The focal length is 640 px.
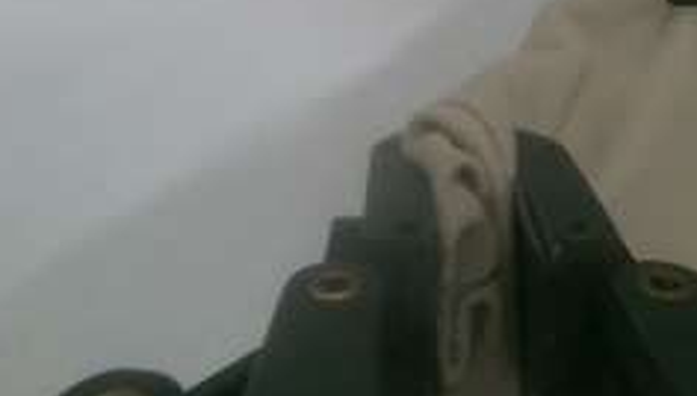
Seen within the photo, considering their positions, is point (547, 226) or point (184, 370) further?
point (184, 370)

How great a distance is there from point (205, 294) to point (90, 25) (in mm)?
85

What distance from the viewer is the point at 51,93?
0.16 m

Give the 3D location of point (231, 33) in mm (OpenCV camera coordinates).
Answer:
(-34, -49, 190)

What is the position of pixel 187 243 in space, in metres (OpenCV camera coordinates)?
(-0.037, 0.010, 0.152)

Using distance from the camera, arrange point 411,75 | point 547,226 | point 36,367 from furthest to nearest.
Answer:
point 411,75
point 36,367
point 547,226

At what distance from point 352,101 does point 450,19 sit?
0.06 metres

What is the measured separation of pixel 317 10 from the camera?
0.671ft

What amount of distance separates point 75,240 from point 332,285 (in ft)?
0.30

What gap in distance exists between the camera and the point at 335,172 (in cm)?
17.2

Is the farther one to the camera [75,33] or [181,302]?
[75,33]

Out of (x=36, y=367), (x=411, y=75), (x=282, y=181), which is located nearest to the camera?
(x=36, y=367)

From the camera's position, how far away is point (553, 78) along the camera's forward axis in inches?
5.59

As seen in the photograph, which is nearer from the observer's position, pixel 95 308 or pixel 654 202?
pixel 95 308

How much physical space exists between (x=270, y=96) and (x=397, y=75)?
0.137ft

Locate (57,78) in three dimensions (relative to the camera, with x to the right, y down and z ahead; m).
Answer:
(-0.073, -0.031, 0.166)

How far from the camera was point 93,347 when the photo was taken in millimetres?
135

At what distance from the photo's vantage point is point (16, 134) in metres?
0.16

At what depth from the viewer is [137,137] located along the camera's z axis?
0.16m

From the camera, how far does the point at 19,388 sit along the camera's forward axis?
128 millimetres

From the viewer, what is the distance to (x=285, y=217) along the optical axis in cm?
16.1

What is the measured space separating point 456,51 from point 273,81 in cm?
6.5

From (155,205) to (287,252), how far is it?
0.03 metres
